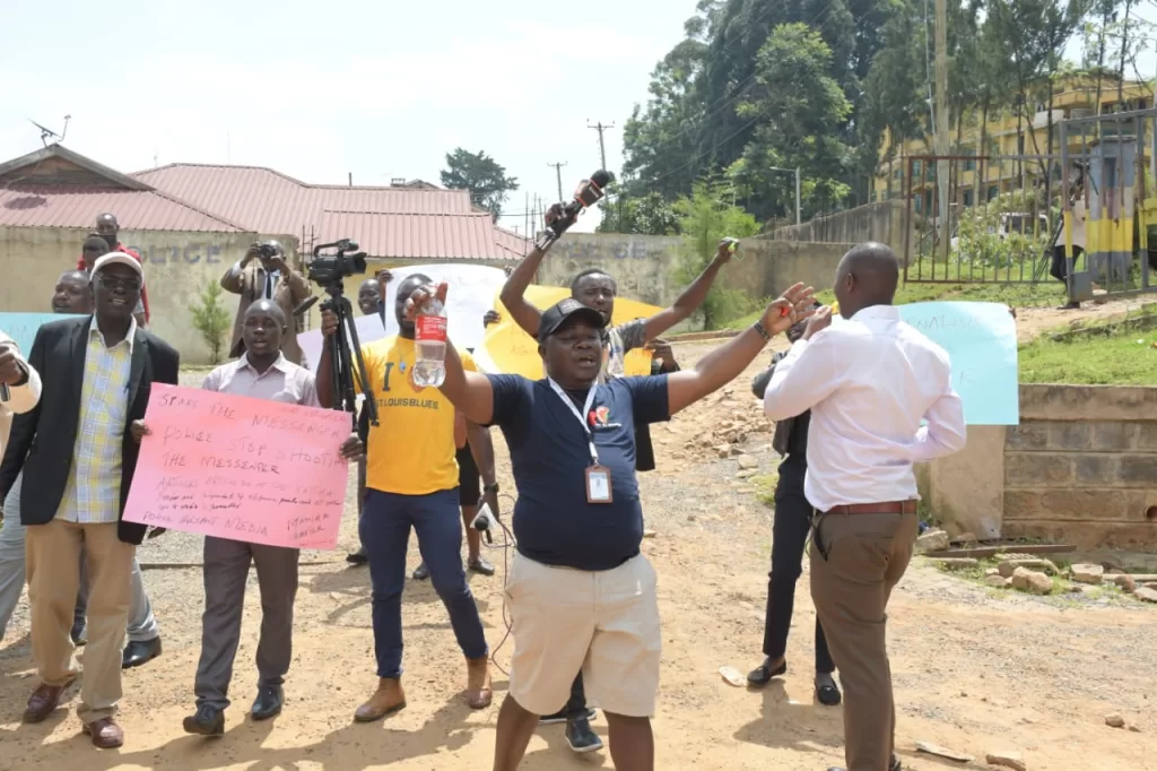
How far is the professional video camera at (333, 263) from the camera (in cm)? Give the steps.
Endpoints: (307, 265), (366, 265)
Physical size ~ 24.4 cm
Size in the image = 366 - 307 = 59 px
Focal length ~ 1070 px
Distance from the camera = focal length * physical size / size in the image = 1070 * 24.4 / 59 = 442.5 cm
